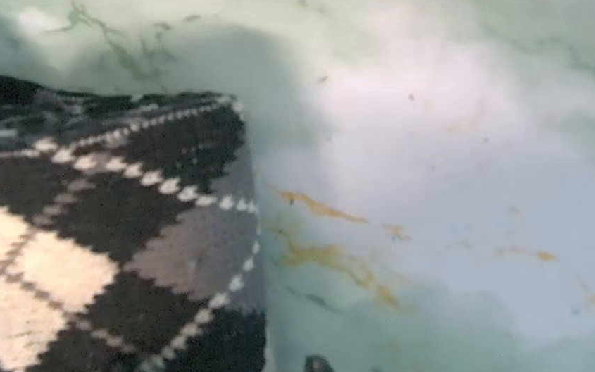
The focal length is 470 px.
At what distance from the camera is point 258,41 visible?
10.3 centimetres

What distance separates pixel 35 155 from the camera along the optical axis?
7.6 centimetres

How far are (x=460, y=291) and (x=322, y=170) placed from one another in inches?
1.41

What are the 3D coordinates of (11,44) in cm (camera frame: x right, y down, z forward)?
(-7.2, -3.3, 10.5)

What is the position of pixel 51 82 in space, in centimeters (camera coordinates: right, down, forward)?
(-6.1, -2.4, 10.6)

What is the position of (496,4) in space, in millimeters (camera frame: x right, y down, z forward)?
(39, -35, 100)

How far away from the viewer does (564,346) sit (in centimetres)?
11.0

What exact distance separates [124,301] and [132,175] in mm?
23

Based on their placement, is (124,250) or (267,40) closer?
(124,250)

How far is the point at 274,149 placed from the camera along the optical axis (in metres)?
0.106

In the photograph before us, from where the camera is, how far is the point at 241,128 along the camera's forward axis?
8.5cm

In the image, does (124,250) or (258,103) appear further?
(258,103)

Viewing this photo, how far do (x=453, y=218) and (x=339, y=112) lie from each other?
31mm

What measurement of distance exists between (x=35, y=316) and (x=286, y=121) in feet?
0.208

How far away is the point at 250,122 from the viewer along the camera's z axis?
0.106 meters

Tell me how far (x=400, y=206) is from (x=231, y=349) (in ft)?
0.147

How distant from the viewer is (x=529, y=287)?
10.9 centimetres

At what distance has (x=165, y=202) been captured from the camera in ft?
0.263

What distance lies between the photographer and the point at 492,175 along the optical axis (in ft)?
0.346

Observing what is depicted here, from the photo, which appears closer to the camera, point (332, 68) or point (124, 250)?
point (124, 250)

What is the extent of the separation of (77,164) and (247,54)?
0.045m
